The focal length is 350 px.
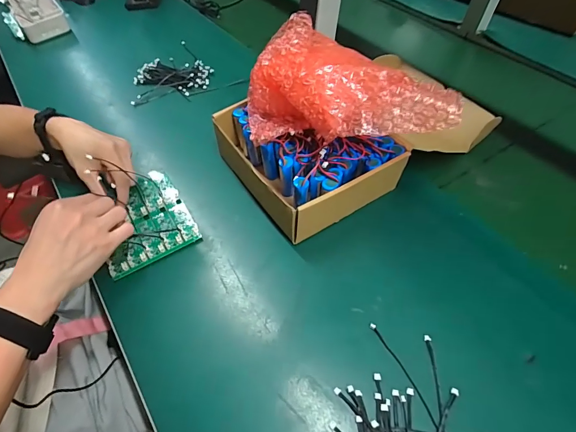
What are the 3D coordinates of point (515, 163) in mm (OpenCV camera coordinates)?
(327, -76, 552)

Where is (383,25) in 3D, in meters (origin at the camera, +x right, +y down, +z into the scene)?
(0.246, -0.499, 0.961)

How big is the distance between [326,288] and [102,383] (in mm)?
364

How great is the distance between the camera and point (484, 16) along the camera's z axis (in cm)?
75.6

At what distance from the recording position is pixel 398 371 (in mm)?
367

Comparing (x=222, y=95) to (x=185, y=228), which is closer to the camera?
(x=185, y=228)

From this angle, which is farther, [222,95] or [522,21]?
[522,21]

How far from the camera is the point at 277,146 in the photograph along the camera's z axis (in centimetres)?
46.4

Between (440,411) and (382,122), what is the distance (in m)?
0.280

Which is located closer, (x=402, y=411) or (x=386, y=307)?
(x=402, y=411)

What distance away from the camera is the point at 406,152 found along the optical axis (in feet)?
1.476

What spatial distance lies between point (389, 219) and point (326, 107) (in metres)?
0.179

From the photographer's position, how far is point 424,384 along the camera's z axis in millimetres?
359

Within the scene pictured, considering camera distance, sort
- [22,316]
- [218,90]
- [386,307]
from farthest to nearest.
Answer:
[218,90] > [386,307] > [22,316]

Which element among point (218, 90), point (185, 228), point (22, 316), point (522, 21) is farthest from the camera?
point (522, 21)

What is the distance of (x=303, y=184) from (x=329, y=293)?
13.4 cm

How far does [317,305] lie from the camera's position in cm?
43.2

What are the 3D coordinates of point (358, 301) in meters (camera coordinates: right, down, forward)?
(0.080, 0.098, 0.420)

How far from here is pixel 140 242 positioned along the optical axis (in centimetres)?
44.1

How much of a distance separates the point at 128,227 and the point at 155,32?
66.1 cm

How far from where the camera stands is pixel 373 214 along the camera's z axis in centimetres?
48.0

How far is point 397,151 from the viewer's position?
45.1cm

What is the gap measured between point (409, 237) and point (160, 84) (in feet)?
1.653
